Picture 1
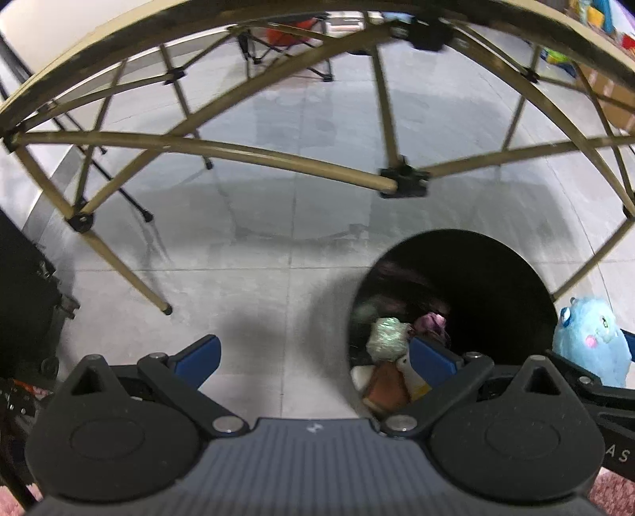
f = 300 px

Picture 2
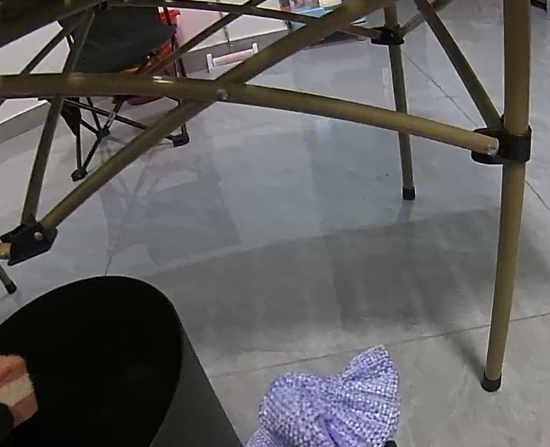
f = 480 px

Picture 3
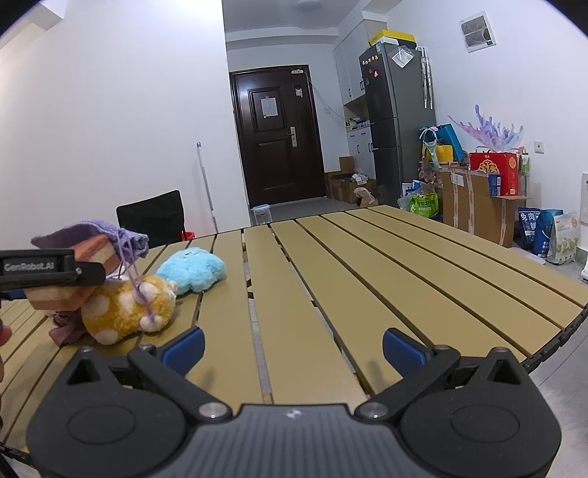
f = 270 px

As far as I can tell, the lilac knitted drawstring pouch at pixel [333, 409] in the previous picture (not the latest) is 12.3 cm from the camera.
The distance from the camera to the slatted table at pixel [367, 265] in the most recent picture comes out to 31.8 cm.
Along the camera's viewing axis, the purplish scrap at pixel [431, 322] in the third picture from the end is 39.4 cm out.
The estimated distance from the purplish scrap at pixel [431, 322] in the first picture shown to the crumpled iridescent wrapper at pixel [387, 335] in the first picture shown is 6.7 cm.
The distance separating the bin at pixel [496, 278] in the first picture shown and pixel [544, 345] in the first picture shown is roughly 9.5 cm.
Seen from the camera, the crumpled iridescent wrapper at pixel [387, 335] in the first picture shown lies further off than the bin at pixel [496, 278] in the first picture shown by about 10.9 cm.
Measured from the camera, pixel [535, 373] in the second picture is 48.9 cm away.
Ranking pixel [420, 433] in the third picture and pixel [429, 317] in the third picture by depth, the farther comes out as pixel [429, 317] in the third picture.
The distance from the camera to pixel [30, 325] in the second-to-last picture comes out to 35.9 cm.
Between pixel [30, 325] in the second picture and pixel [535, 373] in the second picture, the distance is 53.6 cm.
